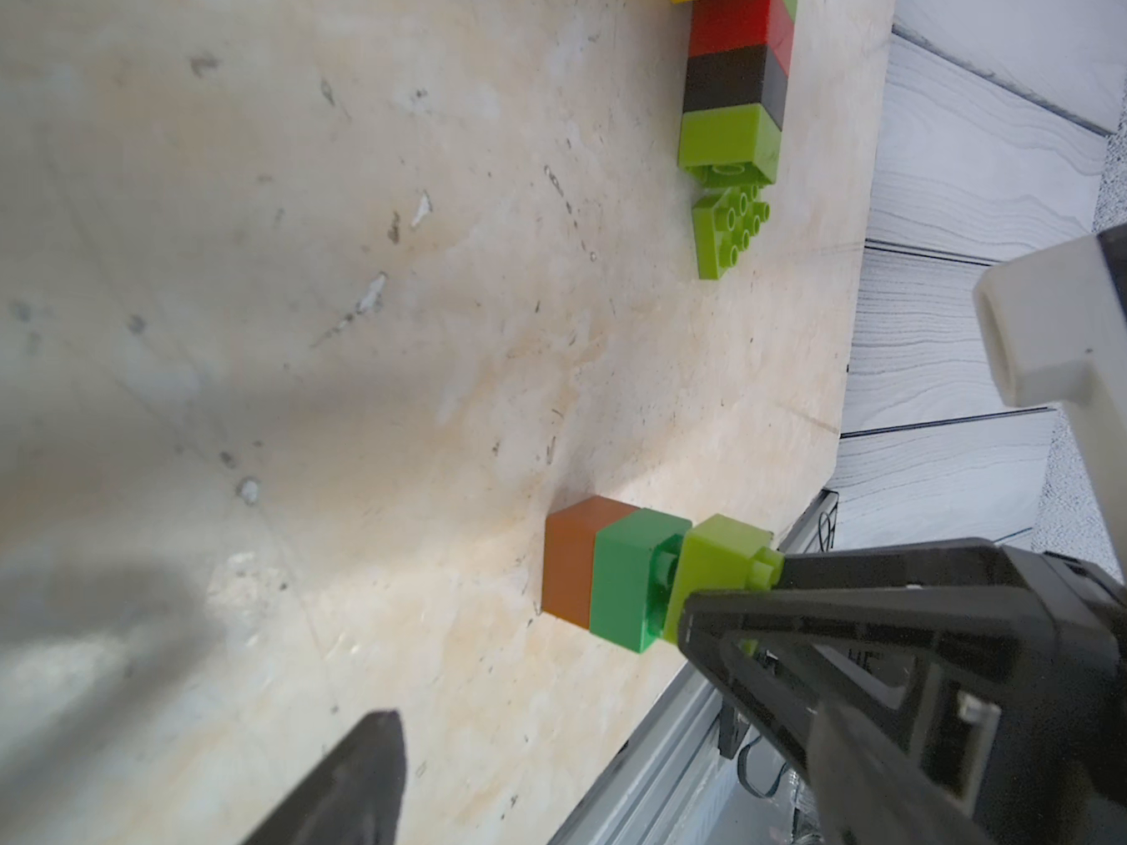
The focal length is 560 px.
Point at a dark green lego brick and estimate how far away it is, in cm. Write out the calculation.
Pixel: (636, 544)
Edges: (594, 567), (670, 588)
Size in the image = sqrt((670 - 594)^2 + (588 - 567)^2) = 79 px
Actual size: about 2.3 cm
Depth = focal length * actual size / size in the image = 560 * 2.3 / 79 = 16.3 cm
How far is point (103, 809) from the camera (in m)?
0.09
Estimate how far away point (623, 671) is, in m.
0.25
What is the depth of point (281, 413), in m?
0.10
